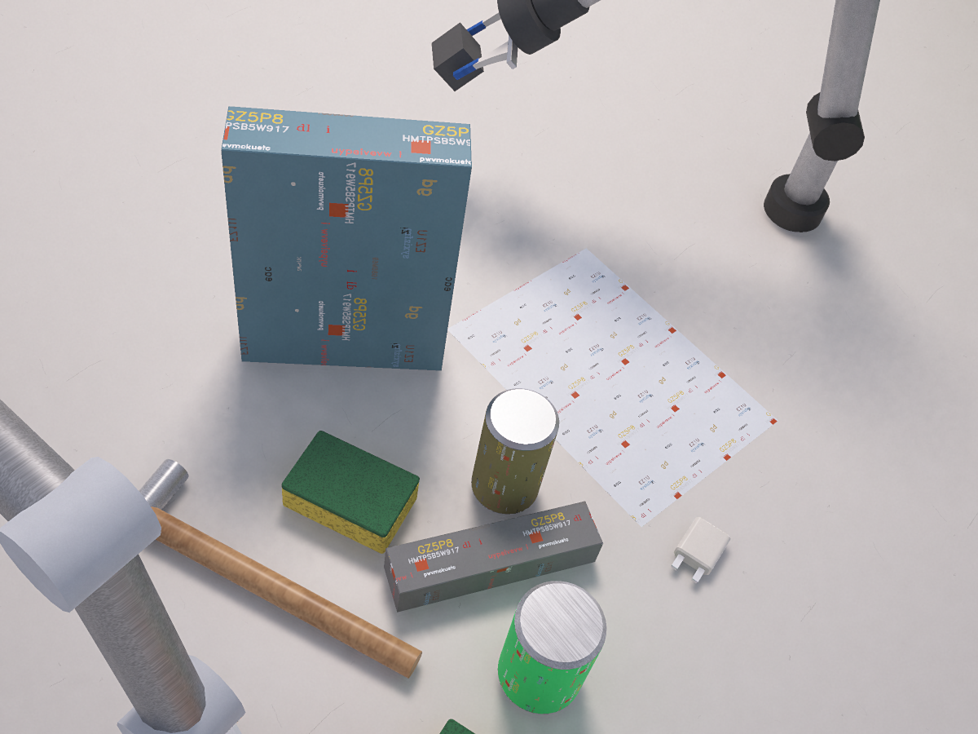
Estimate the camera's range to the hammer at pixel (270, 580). 929 mm
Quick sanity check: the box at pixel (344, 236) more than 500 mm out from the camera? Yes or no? Yes
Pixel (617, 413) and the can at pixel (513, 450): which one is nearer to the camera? The can at pixel (513, 450)
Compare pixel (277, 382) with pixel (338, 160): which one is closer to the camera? Pixel (338, 160)
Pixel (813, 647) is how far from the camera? 982 mm
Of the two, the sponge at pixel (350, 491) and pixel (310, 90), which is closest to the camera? The sponge at pixel (350, 491)
